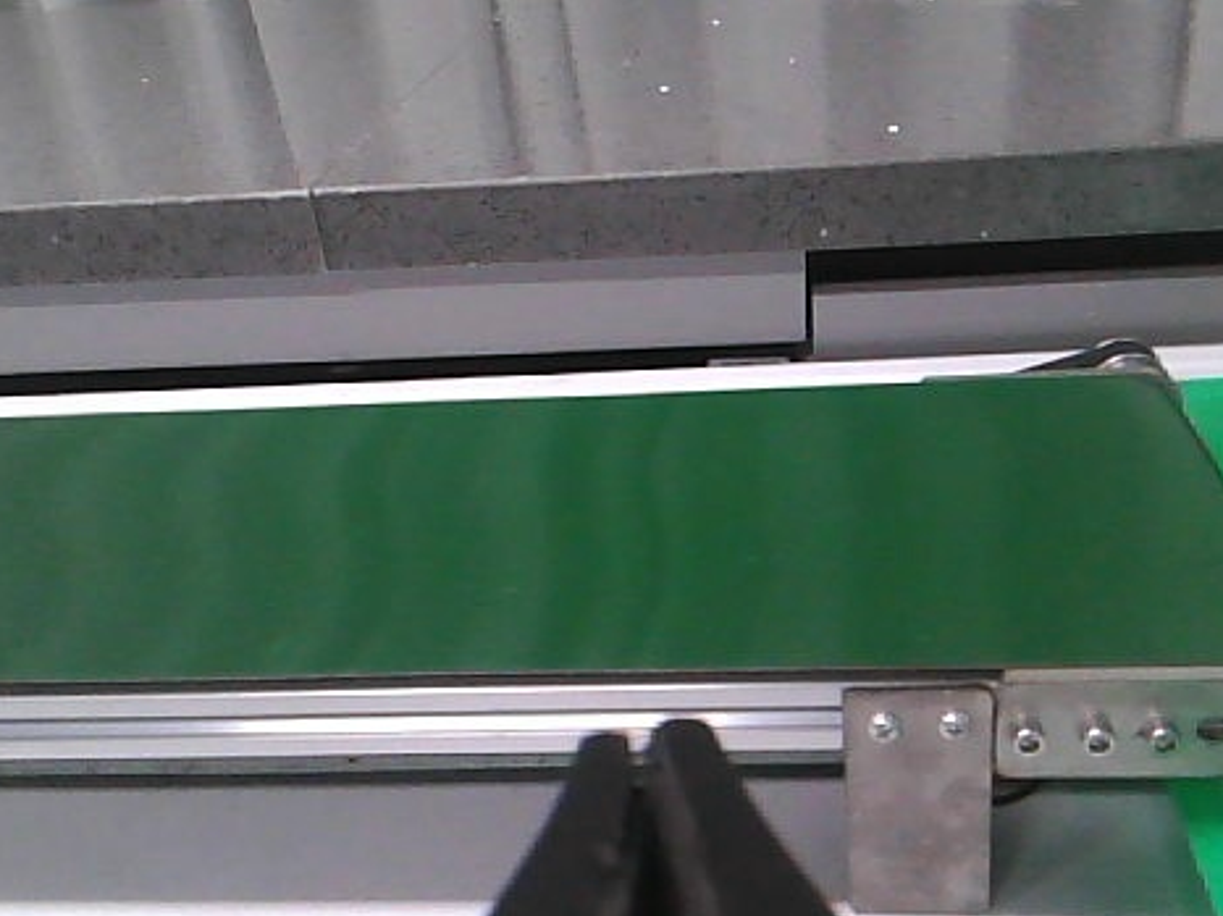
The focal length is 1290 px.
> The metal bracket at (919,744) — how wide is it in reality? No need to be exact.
~0.03 m
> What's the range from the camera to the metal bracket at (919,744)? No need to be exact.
~0.30 m
